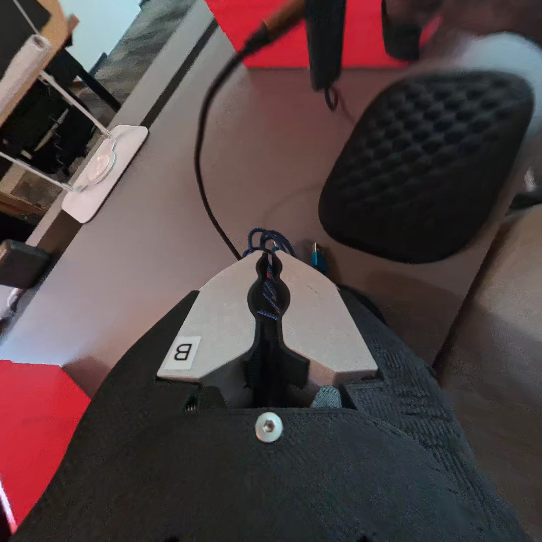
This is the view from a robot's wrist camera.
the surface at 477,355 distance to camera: 144 mm
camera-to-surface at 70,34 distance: 1191 mm
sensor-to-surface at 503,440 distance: 124 mm
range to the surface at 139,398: 58 mm
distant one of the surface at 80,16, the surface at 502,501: the surface at 80,16
